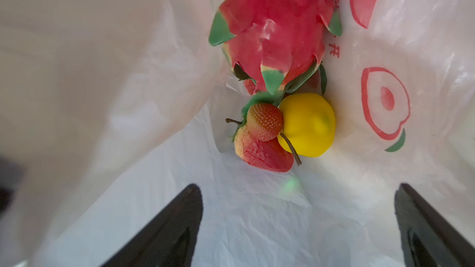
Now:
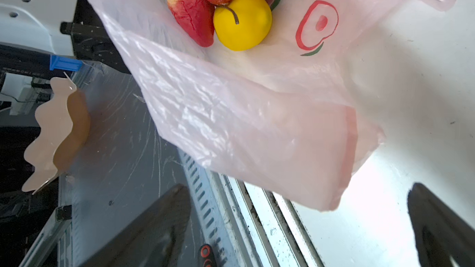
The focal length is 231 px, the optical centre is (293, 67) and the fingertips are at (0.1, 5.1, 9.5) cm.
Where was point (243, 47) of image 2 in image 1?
[321, 156]
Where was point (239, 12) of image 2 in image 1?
[295, 136]
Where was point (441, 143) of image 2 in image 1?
out of view
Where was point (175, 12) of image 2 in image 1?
[248, 162]
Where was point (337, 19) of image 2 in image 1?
[405, 90]
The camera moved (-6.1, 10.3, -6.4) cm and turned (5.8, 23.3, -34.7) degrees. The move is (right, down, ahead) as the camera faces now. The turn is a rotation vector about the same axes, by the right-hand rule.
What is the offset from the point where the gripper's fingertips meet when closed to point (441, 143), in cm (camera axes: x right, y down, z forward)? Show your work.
Match in image 1: out of view, so can't triangulate
Depth ≈ 17.9 cm
Right of the camera ≈ 11.4 cm
Down from the camera ≈ 5.5 cm
Offset = (right, down, depth) - fingertips = (11.4, 5.5, 17.9) - (0.1, 5.1, 9.5) = (11.3, 0.4, 8.4) cm
Between the fingers? no
